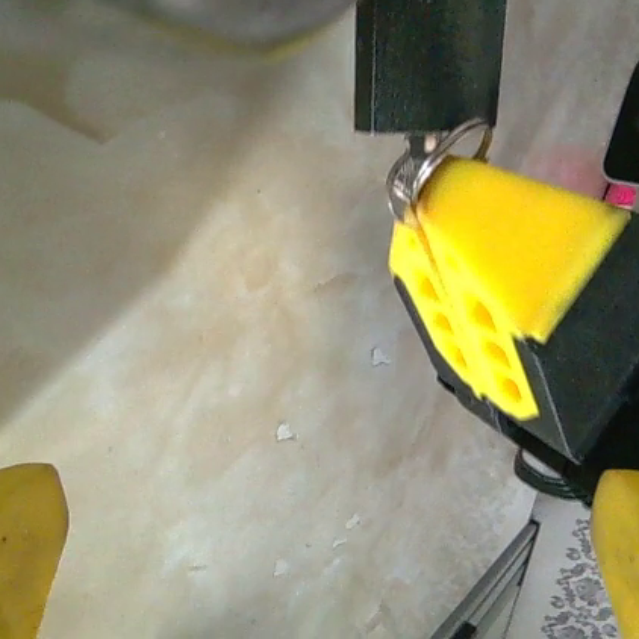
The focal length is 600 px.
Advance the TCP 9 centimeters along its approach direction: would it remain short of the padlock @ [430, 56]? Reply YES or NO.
NO.
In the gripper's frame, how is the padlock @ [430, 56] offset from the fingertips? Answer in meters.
You'd move 0.019 meters right, 0.061 meters up and 0.050 meters forward.
